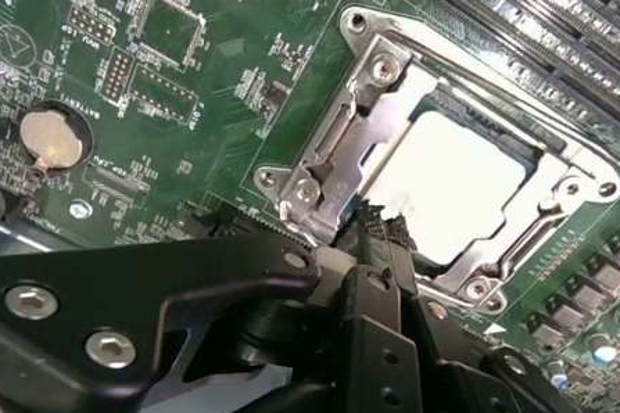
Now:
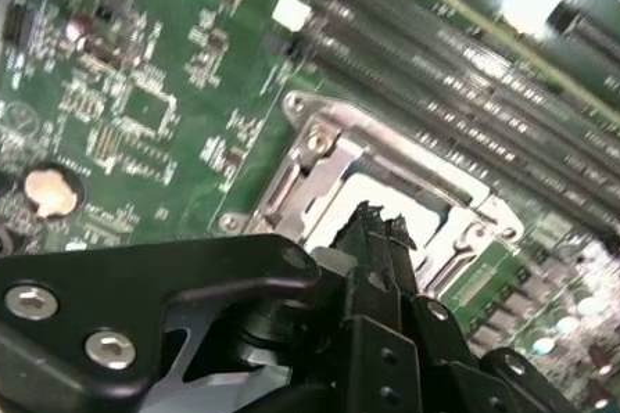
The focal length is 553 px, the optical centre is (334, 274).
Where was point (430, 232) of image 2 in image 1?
[512, 188]
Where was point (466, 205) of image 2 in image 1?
[559, 154]
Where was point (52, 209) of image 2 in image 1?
[52, 161]
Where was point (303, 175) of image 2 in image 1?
[360, 115]
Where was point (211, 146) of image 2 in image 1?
[248, 79]
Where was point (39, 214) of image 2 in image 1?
[37, 166]
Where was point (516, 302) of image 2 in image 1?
[608, 276]
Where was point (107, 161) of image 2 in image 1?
[120, 100]
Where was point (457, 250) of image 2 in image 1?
[541, 211]
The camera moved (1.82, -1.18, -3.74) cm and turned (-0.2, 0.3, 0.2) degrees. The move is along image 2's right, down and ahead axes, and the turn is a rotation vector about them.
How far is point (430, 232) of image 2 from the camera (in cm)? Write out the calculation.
Same point in image 1: (512, 188)
Lens distortion: small
Without the rotation = (512, 188) rotated by (0.2, -0.3, -0.2) degrees = (509, 186)
Shift in x = 509 − 430 = 79 px
Pixels from centre = 509 − 334 = 175 px
Depth = (focal length × move right − pixels from centre × move ahead) / shift = (553 × 1.82 − 175 × (-3.74)) / 79 = (1006.46 − (-654.5)) / 79 = 1660.96 / 79 = 21.0 cm
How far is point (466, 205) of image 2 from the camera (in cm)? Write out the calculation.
Same point in image 1: (559, 154)
Lens distortion: small
Without the rotation = (559, 154) rotated by (0.2, -0.3, -0.2) degrees = (555, 151)
Shift in x = 555 − 466 = 89 px
Pixels from centre = 555 − 334 = 221 px
Depth = (focal length × move right − pixels from centre × move ahead) / shift = (553 × 1.82 − 221 × (-3.74)) / 89 = (1006.46 − (-826.54)) / 89 = 1833 / 89 = 20.6 cm
